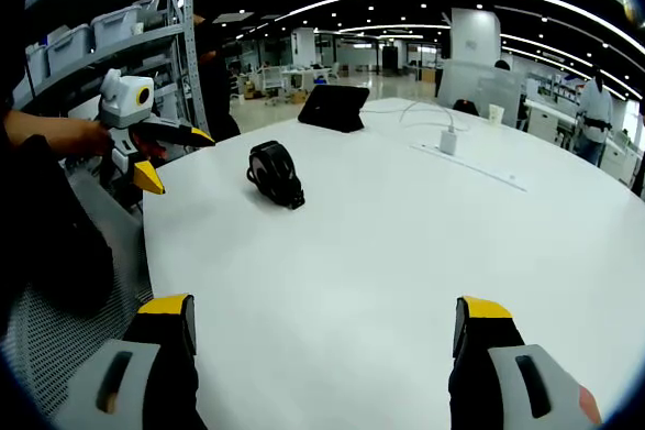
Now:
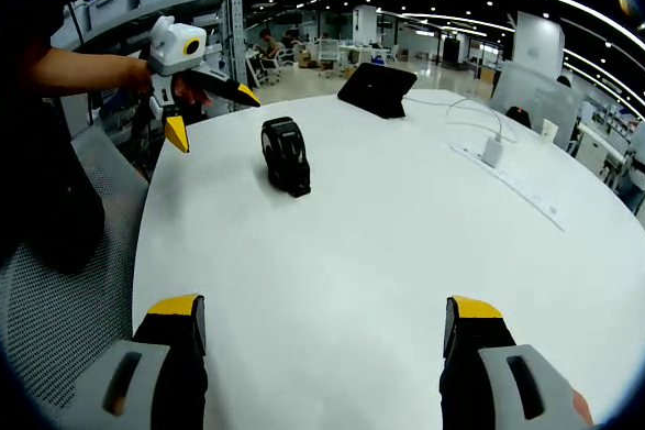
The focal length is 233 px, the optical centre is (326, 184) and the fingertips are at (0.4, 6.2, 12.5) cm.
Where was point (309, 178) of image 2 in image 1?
[301, 191]
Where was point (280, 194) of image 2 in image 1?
[278, 209]
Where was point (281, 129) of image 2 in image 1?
[271, 151]
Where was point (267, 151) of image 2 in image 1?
[258, 173]
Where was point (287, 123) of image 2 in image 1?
[274, 146]
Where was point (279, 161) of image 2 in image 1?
[274, 179]
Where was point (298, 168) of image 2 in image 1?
[290, 183]
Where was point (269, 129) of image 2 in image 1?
[260, 153]
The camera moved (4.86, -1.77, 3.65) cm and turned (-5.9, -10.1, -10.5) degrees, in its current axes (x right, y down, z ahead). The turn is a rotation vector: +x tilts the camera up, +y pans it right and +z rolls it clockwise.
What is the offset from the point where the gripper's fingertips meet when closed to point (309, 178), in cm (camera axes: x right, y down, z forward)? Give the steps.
In image 1: (301, 191)
Lens distortion: small
Corrected for the turn = (301, 191) rotated by (5.9, 10.1, 10.5) degrees = (343, 166)
Shift in x = 343 - 309 = 34 px
Pixels from centre = 343 - 326 = 17 px
Depth = (focal length * move right - pixels from centre * move ahead) / shift = (233 * 4.86 - 17 * 3.65) / 34 = (1132.38 - 62.05) / 34 = 1070.33 / 34 = 31.5 cm
Right of the camera = (x - centre x) * depth / focal length = (309 - 326) * 31.5 / 233 = -2.3 cm
Down from the camera = (y - centre y) * depth / focal length = (178 - 184) * 31.5 / 233 = -0.8 cm
From the fingertips = (right, down, depth) - fingertips = (-2.3, -0.8, 31.5) - (0.4, 6.2, 12.5) = (-2.7, -7.0, 19.0) cm
If I closed now, would that point be between the fingertips? no
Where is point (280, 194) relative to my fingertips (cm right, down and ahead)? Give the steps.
In image 1: (278, 209)
Lens distortion: small
Corrected for the turn = (278, 209) rotated by (5.9, 10.1, 10.5) degrees = (318, 179)
Shift in x = 318 - 280 = 38 px
Pixels from centre = 318 - 326 = -8 px
Depth = (focal length * move right - pixels from centre * move ahead) / shift = (233 * 4.86 - (-8) * 3.65) / 38 = (1132.38 - (-29.2)) / 38 = 1161.58 / 38 = 30.6 cm
Right of the camera = (x - centre x) * depth / focal length = (280 - 326) * 30.6 / 233 = -6.0 cm
Down from the camera = (y - centre y) * depth / focal length = (194 - 184) * 30.6 / 233 = 1.3 cm
From the fingertips = (right, down, depth) - fingertips = (-6.0, 1.3, 30.6) - (0.4, 6.2, 12.5) = (-6.4, -4.9, 18.1) cm
If I closed now, would that point be between the fingertips? no
